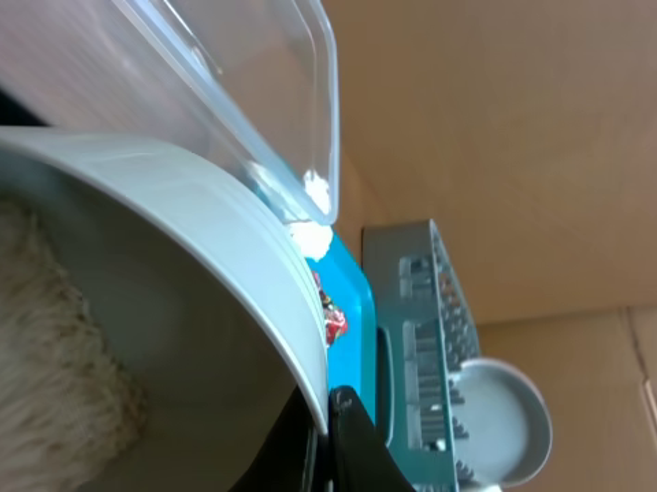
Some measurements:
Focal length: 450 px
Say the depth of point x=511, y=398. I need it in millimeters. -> about 740 millimetres
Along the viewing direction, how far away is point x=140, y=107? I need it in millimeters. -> about 273 millimetres
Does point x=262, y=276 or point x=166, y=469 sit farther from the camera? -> point x=166, y=469
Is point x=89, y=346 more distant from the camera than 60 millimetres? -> yes
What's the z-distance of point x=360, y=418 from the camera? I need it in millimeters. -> about 75 millimetres
